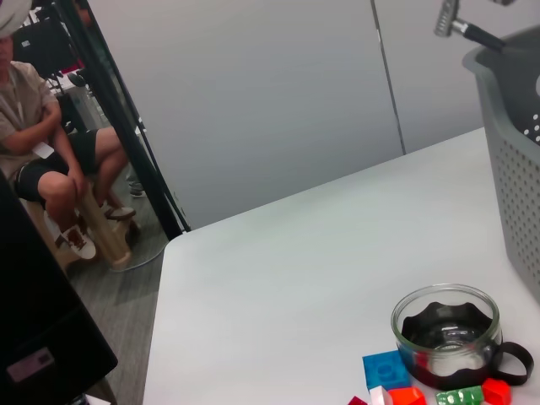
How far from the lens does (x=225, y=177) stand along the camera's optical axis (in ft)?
2.738

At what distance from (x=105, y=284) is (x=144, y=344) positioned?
1.758 ft

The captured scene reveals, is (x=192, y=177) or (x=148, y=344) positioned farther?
(x=148, y=344)

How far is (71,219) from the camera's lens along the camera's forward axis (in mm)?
2160

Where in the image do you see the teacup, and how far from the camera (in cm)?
(446, 337), 39.6 cm

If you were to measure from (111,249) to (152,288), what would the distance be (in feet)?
1.039

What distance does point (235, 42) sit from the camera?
73.3cm

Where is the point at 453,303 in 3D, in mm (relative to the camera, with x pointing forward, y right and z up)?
(393, 136, -75)

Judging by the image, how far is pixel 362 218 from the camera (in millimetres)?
603

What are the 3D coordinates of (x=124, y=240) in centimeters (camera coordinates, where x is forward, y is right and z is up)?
(227.8, -66.8, -15.7)

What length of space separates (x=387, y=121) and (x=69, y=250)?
1.973 metres

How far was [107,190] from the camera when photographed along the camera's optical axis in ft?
7.171

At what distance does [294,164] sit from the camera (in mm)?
821

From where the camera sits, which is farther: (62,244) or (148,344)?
(62,244)

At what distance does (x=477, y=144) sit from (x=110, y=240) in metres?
1.814

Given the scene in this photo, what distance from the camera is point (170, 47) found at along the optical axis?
2.424 ft

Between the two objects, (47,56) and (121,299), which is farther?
(47,56)

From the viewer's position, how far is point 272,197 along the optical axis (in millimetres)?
849

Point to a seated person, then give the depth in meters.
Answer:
(42,143), 2.071 meters
